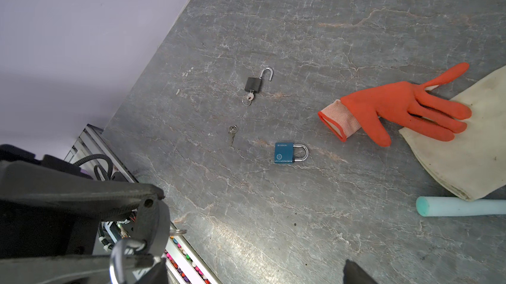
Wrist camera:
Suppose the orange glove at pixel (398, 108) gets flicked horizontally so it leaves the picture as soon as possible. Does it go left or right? right
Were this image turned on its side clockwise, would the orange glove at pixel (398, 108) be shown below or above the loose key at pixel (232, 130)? below
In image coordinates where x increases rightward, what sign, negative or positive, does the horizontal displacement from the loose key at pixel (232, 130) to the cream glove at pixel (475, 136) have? positive
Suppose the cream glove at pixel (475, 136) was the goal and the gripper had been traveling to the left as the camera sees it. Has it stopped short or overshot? overshot
